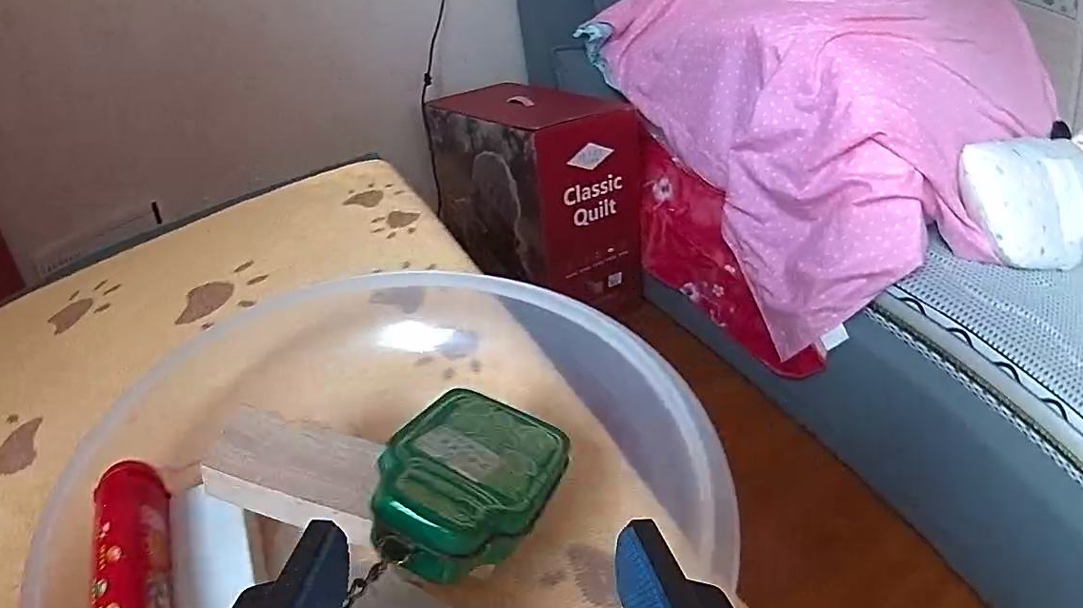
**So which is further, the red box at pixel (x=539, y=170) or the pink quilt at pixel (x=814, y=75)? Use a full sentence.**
For the red box at pixel (x=539, y=170) versus the pink quilt at pixel (x=814, y=75), the deeper object is the red box.

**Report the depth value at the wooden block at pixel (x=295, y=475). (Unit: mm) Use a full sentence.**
Seen from the camera, the wooden block at pixel (x=295, y=475) lies at a depth of 166 mm.

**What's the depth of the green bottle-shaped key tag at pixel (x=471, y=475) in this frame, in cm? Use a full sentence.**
Seen from the camera, the green bottle-shaped key tag at pixel (x=471, y=475) lies at a depth of 15.5 cm.

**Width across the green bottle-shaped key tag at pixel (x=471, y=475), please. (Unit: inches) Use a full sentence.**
The width across the green bottle-shaped key tag at pixel (x=471, y=475) works out to 1.7 in.

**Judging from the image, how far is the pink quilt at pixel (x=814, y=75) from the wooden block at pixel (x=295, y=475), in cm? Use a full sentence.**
A straight line from the pink quilt at pixel (x=814, y=75) to the wooden block at pixel (x=295, y=475) would be 99.2 cm long.

